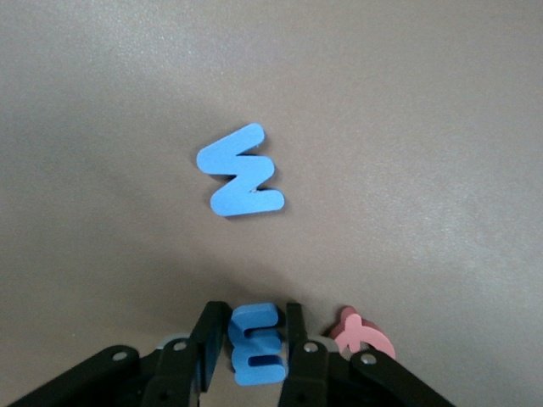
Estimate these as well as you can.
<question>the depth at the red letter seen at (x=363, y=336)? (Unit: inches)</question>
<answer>I'd say 5.8 in.</answer>
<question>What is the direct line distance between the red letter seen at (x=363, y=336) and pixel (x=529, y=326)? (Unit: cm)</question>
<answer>Best guess: 8.2 cm.</answer>
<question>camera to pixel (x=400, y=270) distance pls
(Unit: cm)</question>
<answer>Looks like 15.3 cm.</answer>
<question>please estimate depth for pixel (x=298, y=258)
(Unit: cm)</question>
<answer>I'd say 15.2 cm.</answer>
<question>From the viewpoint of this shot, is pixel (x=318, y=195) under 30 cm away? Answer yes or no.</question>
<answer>yes</answer>
